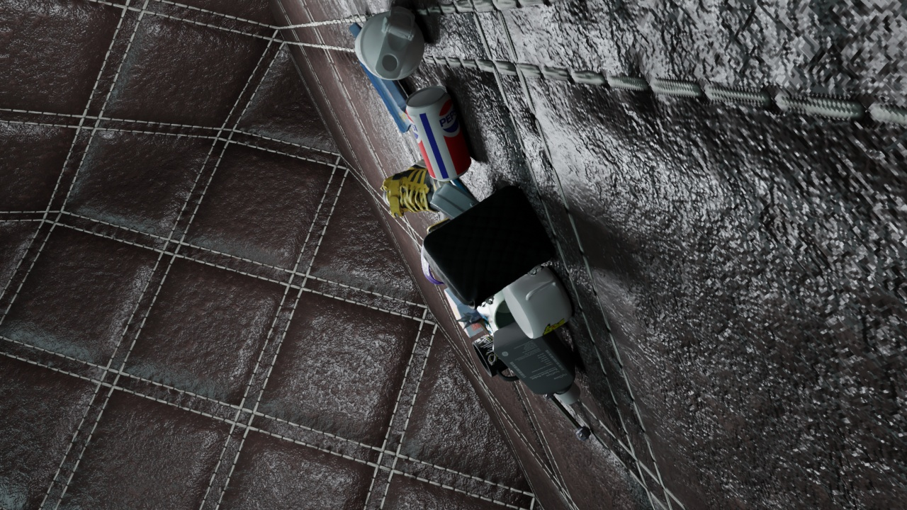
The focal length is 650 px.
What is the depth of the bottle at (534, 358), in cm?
103.3
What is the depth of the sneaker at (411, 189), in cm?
131.3
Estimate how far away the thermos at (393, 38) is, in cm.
99.6
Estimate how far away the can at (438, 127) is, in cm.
99.1
